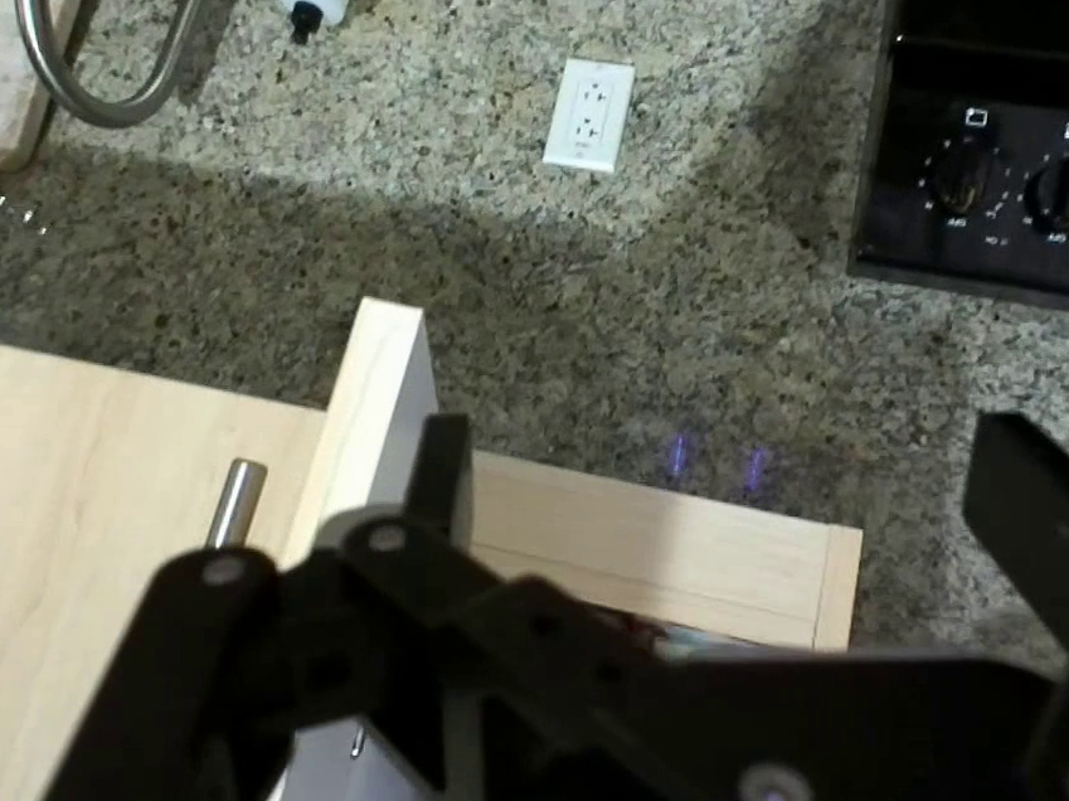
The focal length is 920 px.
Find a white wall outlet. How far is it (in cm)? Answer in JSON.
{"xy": [593, 92], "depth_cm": 88.1}
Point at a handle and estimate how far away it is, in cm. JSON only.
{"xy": [247, 472], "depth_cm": 49.8}
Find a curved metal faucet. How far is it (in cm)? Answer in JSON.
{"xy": [112, 111], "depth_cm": 80.2}
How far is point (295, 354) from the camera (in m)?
0.844
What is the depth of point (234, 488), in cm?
49.6
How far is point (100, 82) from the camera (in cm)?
94.7
